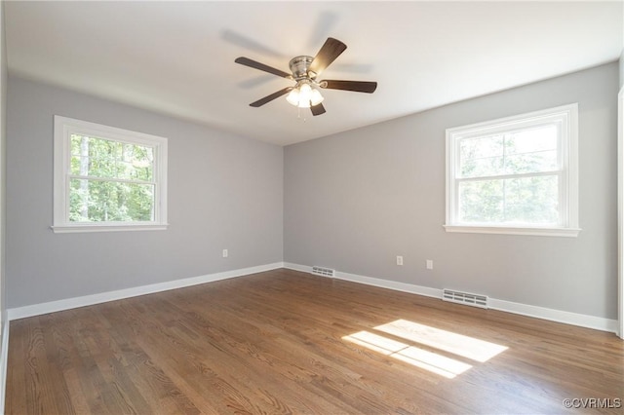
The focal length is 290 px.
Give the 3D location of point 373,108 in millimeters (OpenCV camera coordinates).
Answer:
(830, -1327, 3844)

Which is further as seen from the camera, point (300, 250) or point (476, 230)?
point (300, 250)

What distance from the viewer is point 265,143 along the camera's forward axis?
5648mm

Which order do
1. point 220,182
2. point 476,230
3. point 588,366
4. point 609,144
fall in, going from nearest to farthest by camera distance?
point 588,366 → point 609,144 → point 476,230 → point 220,182

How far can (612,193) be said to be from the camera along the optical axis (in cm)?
271

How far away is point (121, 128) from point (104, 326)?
96.9 inches

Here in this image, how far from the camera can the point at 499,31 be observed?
224 cm

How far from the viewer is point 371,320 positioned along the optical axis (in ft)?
9.89

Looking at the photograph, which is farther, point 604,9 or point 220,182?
point 220,182

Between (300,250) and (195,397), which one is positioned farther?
(300,250)

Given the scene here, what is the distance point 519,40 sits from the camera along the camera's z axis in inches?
92.6

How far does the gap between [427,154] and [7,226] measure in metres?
4.93

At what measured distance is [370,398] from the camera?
1756mm

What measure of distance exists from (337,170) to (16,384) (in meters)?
4.34

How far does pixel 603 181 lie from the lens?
2.76 meters

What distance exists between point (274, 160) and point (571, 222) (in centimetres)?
460

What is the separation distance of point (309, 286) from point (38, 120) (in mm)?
3910

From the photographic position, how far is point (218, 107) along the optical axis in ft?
12.6

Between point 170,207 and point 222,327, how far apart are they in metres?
2.23

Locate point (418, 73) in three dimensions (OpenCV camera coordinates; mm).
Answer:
(1087, -1365, 2918)

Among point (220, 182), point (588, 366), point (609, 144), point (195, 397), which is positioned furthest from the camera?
point (220, 182)

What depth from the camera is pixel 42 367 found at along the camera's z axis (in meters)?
2.10

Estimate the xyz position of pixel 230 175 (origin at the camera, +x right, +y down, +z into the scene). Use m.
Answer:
(-1.43, -0.56, 5.04)
